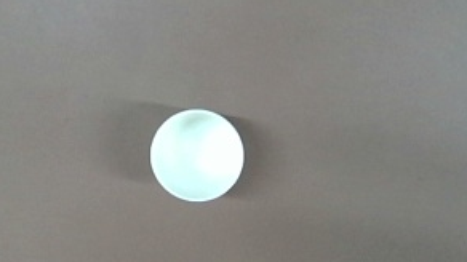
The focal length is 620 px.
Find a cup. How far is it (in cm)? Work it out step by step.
Position in the image: (197, 154)
Opposite edges: (151, 154), (243, 154)
Size in pixels = 243 - 151 = 92 px
Real size ≈ 7.7 cm
Depth = focal length × real size / size in pixels = 620 × 7.7 / 92 = 51.9 cm
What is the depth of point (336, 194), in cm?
59.3
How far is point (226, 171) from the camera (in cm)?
51.5
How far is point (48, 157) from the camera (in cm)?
60.8
